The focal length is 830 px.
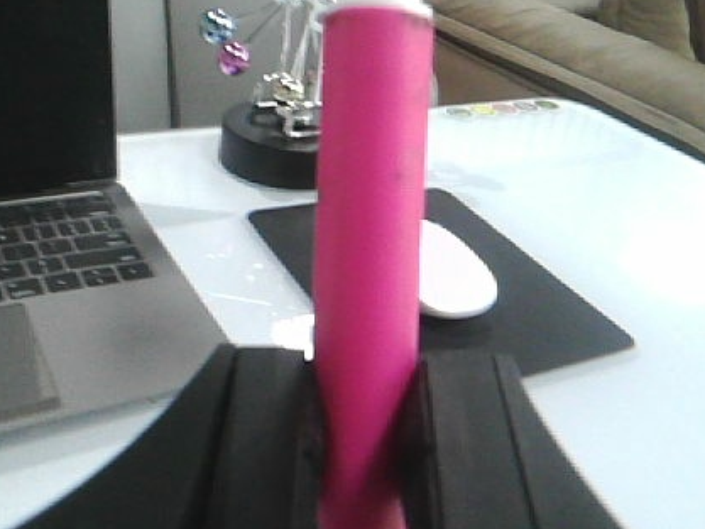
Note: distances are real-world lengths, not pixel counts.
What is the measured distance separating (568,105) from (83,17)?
20.24 inches

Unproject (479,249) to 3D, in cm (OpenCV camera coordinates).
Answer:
(8.5, -1.0, 55.1)

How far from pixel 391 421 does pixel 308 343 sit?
0.334 metres

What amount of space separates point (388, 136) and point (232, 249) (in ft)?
1.372

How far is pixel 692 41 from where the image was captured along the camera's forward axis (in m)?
1.373

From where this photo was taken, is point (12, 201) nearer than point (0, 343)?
No

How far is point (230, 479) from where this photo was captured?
8.8cm

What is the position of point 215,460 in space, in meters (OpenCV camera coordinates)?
(-0.015, 0.021, 0.091)

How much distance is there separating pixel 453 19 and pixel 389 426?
1.507 meters

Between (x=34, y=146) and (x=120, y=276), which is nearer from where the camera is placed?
(x=120, y=276)

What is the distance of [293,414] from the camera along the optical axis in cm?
9.9

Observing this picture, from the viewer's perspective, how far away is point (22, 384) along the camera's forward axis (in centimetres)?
37.2

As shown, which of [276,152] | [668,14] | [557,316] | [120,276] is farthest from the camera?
[668,14]

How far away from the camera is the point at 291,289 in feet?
1.584

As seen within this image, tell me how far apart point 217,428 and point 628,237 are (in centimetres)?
55.3

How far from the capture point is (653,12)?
1529mm

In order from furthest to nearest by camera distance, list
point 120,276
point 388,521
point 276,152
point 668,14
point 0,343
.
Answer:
point 668,14
point 276,152
point 120,276
point 0,343
point 388,521

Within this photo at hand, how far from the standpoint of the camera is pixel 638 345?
1.578ft

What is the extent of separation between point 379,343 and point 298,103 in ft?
1.688

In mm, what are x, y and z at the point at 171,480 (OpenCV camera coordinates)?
(-18, 21, 82)

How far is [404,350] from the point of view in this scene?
0.109m

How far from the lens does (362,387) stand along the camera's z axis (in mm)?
108

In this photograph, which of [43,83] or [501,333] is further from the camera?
[43,83]
